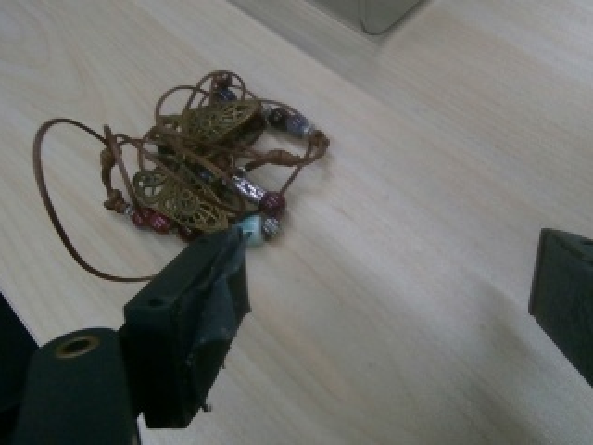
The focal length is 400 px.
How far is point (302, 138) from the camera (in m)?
0.146
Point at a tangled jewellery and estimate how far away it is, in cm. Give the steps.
Position in the image: (195, 195)
Edges: (48, 214), (322, 133)
Apparent size = √((322 - 48)² + (214 - 133)²) = 286 px
Real size ≈ 10.0 cm
Depth = focal length × real size / apparent size = 400 × 10.0 / 286 = 14.0 cm
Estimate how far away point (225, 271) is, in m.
0.080
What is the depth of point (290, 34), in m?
0.168
